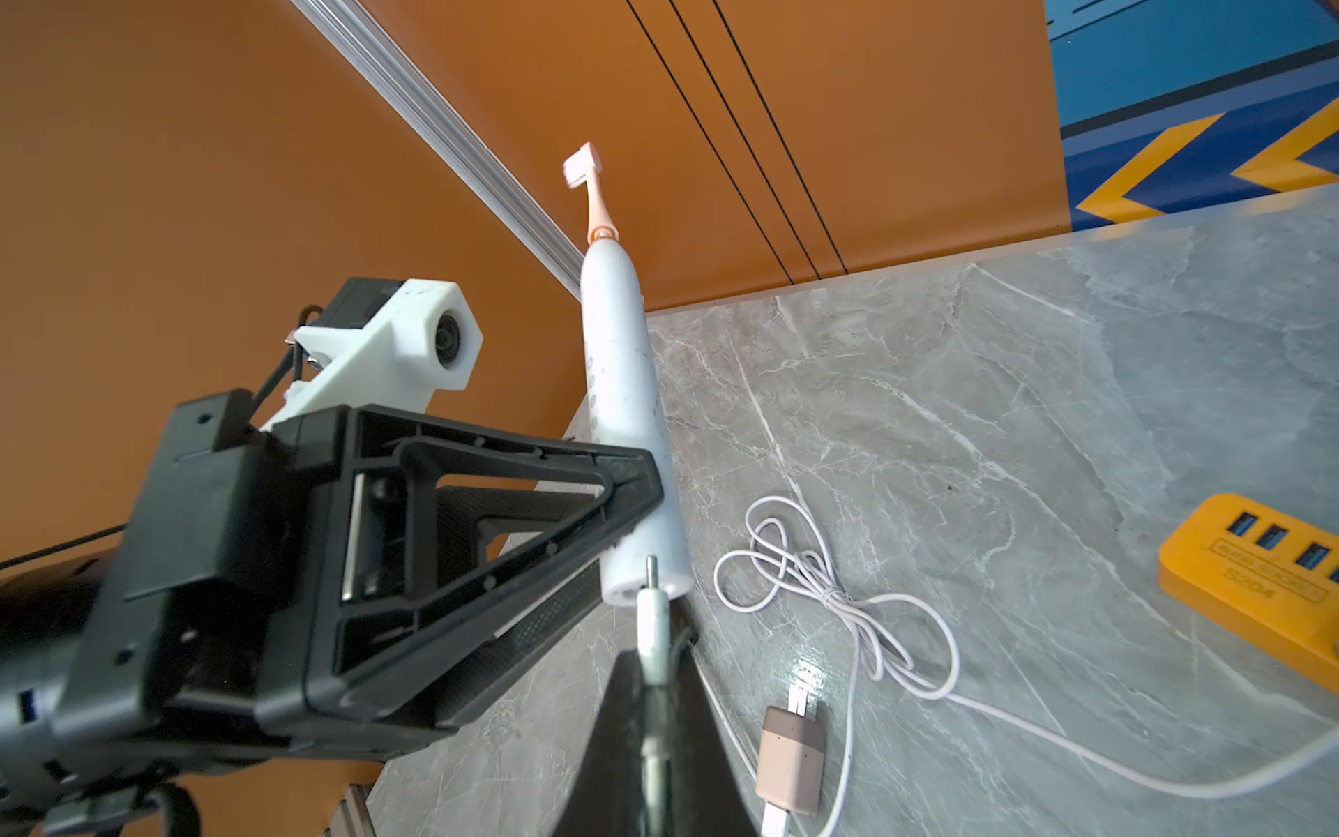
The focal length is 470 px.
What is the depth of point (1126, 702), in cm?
23.7
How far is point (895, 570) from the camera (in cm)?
33.7
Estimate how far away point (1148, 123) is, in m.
0.335
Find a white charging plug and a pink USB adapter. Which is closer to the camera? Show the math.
White charging plug: at (654, 609), depth ≈ 9.5 cm
Pink USB adapter: at (792, 754), depth ≈ 28.1 cm
Compare the depths: 9.5 < 28.1
Answer: white charging plug
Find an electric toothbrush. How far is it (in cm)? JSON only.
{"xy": [621, 377], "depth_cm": 15.2}
